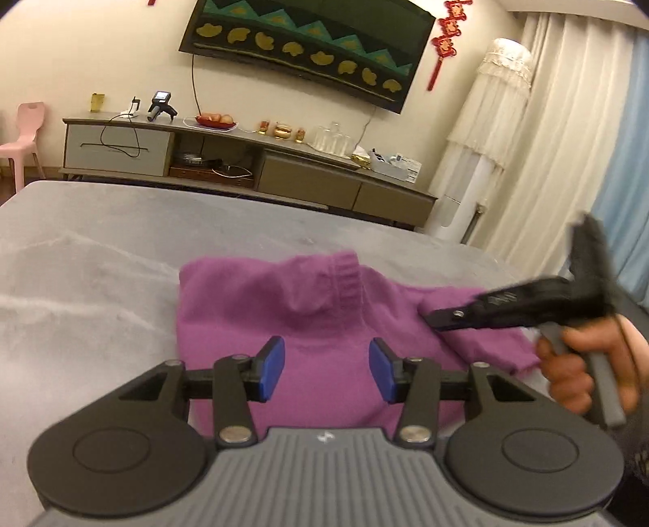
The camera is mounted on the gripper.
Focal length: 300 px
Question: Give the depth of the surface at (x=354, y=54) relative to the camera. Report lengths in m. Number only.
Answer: 1.422

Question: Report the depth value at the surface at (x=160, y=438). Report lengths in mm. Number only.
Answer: 55

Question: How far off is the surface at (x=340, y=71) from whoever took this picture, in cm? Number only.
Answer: 147.7

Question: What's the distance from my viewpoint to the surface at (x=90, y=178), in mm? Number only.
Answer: 1161

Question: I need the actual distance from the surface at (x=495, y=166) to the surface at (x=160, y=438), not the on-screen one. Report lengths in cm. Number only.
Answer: 223.7

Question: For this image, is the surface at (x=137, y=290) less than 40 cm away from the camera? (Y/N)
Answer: Y

